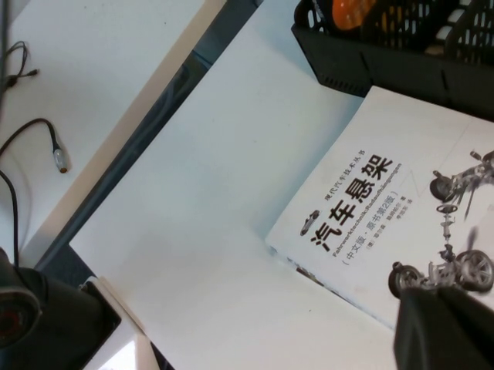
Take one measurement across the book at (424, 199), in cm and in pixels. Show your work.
Physical span ≈ 19.0 cm
Endpoints: (358, 307), (475, 118)
Apparent span = √((475 − 358)² + (307 − 118)²) = 222 px
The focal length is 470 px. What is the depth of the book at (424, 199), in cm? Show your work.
Distance from the camera = focal length × physical span / apparent span = 470 × 19.0 / 222 = 40.2 cm
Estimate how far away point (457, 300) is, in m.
0.106
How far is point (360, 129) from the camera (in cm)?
46.0
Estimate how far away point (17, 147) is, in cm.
83.4
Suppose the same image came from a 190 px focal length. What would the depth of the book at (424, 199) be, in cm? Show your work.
Distance from the camera = focal length × physical span / apparent span = 190 × 19.0 / 222 = 16.3 cm
